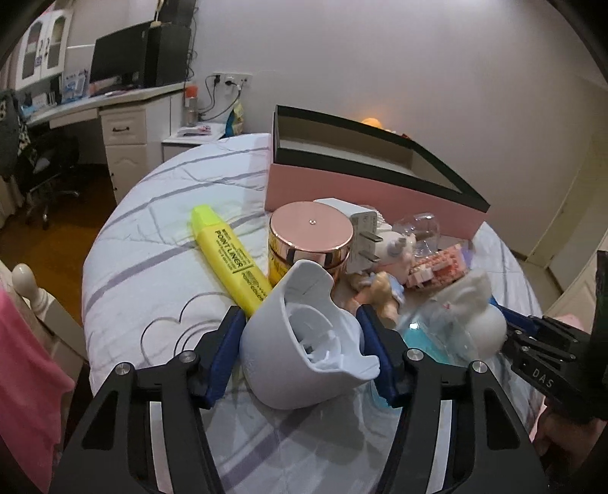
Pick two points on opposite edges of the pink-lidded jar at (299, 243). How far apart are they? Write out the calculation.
Physical span ≈ 4.1 cm
Edge pixels: (268, 243), (350, 243)
Span in the image = 350 - 268 = 82 px
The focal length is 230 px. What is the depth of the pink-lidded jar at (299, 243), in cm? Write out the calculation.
Distance = focal length * physical span / span in the image = 230 * 4.1 / 82 = 11.5 cm
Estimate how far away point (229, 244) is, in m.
0.15
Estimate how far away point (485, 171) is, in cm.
137.0
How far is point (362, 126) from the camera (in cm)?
37.1
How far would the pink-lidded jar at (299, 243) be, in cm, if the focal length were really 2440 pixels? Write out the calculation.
Distance = focal length * physical span / span in the image = 2440 * 4.1 / 82 = 122.0 cm
